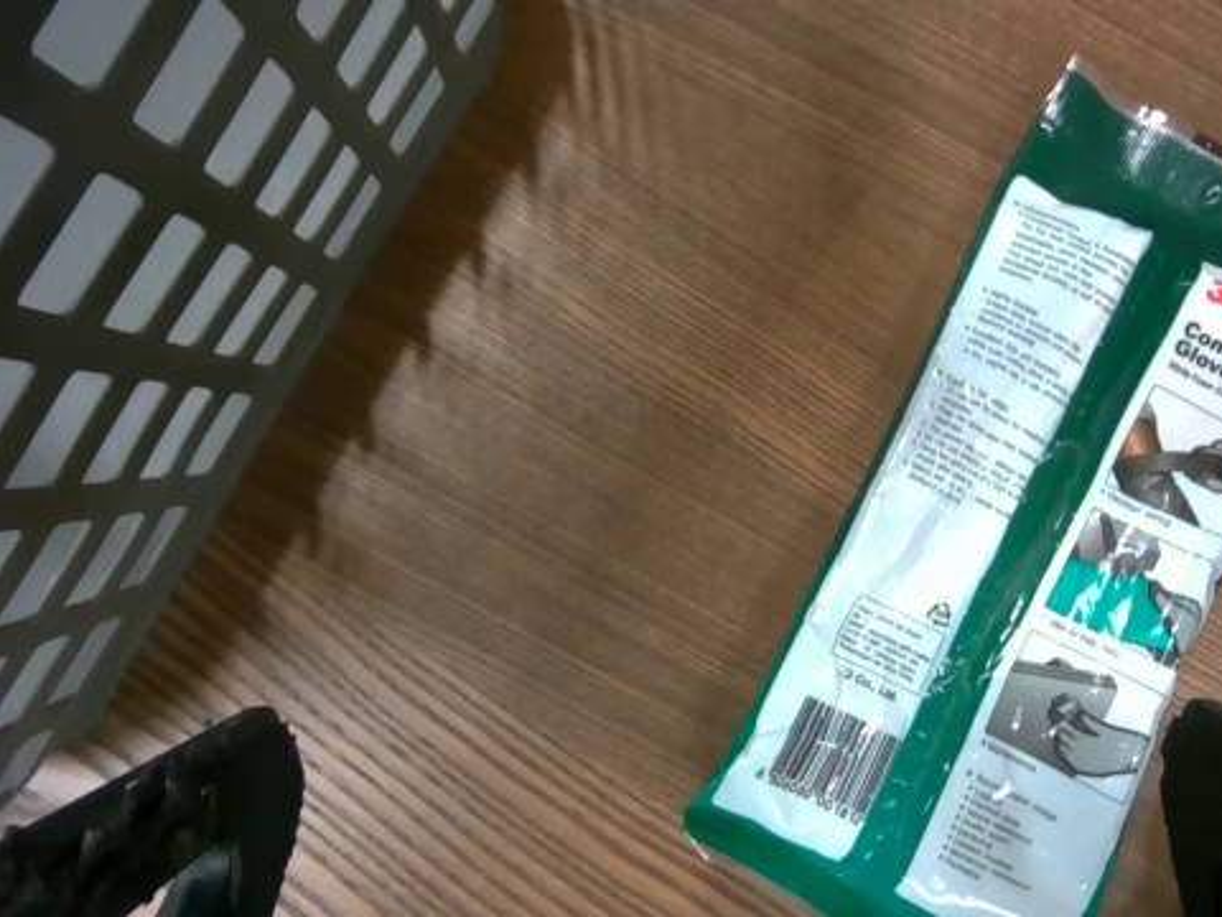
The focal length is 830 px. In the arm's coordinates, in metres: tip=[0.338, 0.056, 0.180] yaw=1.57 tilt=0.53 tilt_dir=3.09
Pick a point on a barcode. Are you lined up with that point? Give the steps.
Barcode: pixel (828, 767)
Where the gripper would land: (712, 600)
Offset right in the image ≈ 0.038 m
Offset up in the image ≈ -0.052 m
Image right, in the arm's axes = (cos(yaw), sin(yaw)) = (cos(1.57), sin(1.57)) = (0.001, 1.000)
Image up, in the arm's axes = (-sin(yaw), cos(yaw)) = (-1.000, 0.001)
Move = offset right · image right + offset up · image up = 0.038 · (0.001, 1.000) + (-0.052) · (-1.000, 0.001) = (0.052, 0.038) m
Goal = tip + move = (0.338, 0.056) + (0.052, 0.038) = (0.390, 0.094) m
Distance to move = √(0.052² + 0.038²) = 0.064 m
Lined up (within 0.02 m)? 0.064 ≥ 0.02, so no
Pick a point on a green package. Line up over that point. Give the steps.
Green package: pixel (920, 790)
Where the gripper would land: (712, 600)
Offset right in the image ≈ 0.069 m
Offset up in the image ≈ -0.060 m
Image right, in the arm's axes = (cos(yaw), sin(yaw)) = (cos(1.57), sin(1.57)) = (0.001, 1.000)
Image up, in the arm's axes = (-sin(yaw), cos(yaw)) = (-1.000, 0.001)
Move = offset right · image right + offset up · image up = 0.069 · (0.001, 1.000) + (-0.060) · (-1.000, 0.001) = (0.060, 0.069) m
Goal = tip + move = (0.338, 0.056) + (0.060, 0.069) = (0.398, 0.125) m
Distance to move = √(0.060² + 0.069²) = 0.091 m
Lined up before moving (within 0.02 m)? 0.091 ≥ 0.02, so no
